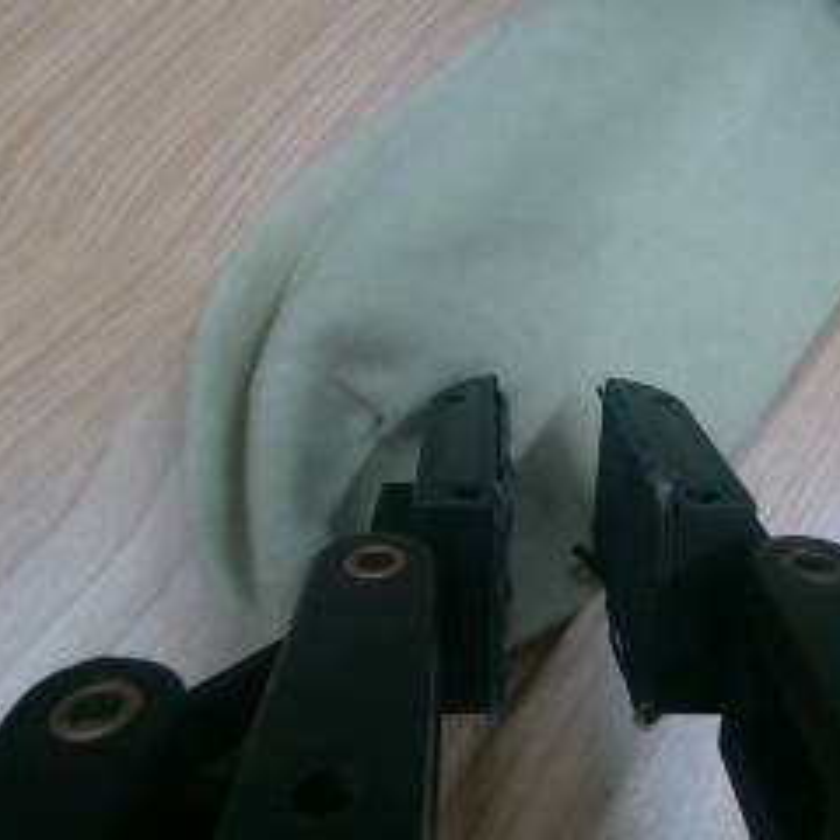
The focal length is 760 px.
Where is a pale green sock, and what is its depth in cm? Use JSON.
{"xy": [617, 208], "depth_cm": 11.6}
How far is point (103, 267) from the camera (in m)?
0.125
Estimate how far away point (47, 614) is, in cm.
10.7
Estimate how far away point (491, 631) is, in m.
0.076
